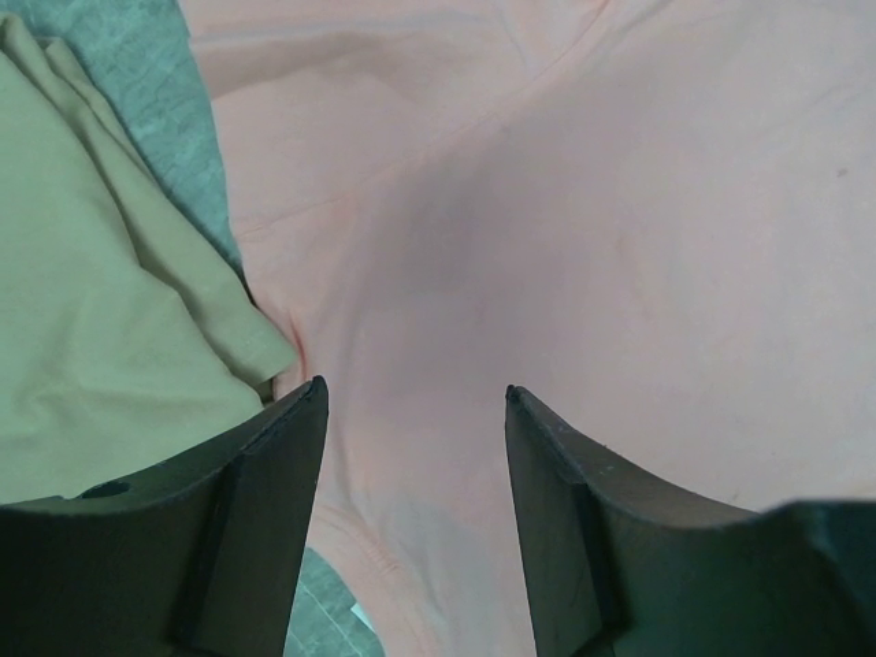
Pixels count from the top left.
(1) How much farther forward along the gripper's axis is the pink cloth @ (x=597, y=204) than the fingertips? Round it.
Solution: about 14 cm
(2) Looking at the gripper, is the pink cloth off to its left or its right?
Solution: right
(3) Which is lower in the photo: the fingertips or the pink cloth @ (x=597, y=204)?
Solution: the fingertips
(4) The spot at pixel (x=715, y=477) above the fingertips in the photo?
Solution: no
